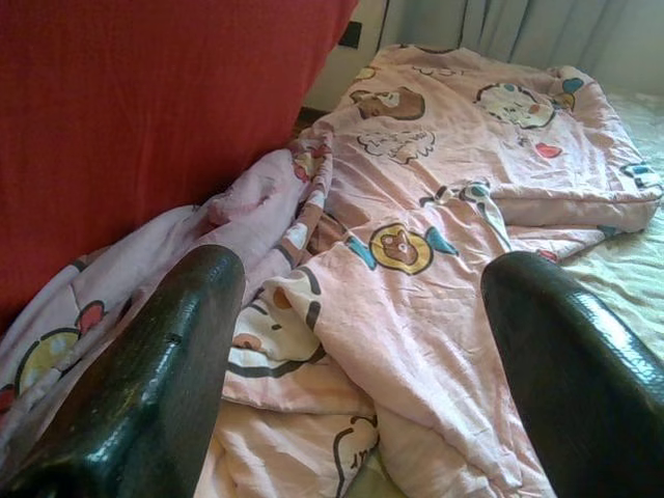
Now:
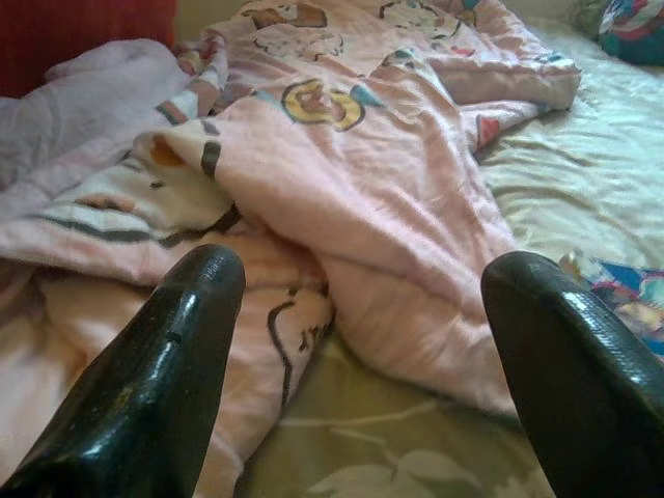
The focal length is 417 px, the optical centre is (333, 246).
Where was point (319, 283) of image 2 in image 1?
[372, 414]
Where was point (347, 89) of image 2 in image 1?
[422, 232]
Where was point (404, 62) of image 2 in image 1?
[476, 201]
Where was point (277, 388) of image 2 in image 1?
[333, 493]
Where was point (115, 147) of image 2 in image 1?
[251, 288]
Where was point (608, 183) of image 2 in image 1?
[653, 329]
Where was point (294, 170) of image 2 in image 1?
[367, 332]
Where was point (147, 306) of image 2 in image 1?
on the gripper
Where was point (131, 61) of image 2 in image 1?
[264, 203]
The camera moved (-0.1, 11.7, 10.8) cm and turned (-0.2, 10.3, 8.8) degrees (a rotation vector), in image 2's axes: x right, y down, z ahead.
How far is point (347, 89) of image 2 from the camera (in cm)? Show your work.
Same point in image 1: (422, 232)
Lens distortion: small
Without the rotation = (422, 232) rotated by (0.2, -10.3, -8.8) degrees = (343, 223)
Shift in y = 223 - 89 = 134 px
Pixels from centre = 223 - 246 = -23 px
Depth = (focal length * move down - pixels from centre * move ahead) / shift = (417 * 11.7 - (-23) * 10.8) / 134 = (4878.9 - (-248.4)) / 134 = 5127.3 / 134 = 38.3 cm
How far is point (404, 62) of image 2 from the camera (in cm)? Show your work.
Same point in image 1: (476, 201)
Lens distortion: small
Without the rotation = (476, 201) rotated by (0.2, -10.3, -8.8) degrees = (388, 187)
Shift in y = 187 - 62 = 125 px
Pixels from centre = 187 - 246 = -59 px
Depth = (focal length * move down - pixels from centre * move ahead) / shift = (417 * 11.7 - (-59) * 10.8) / 125 = (4878.9 - (-637.2)) / 125 = 5516.1 / 125 = 44.1 cm
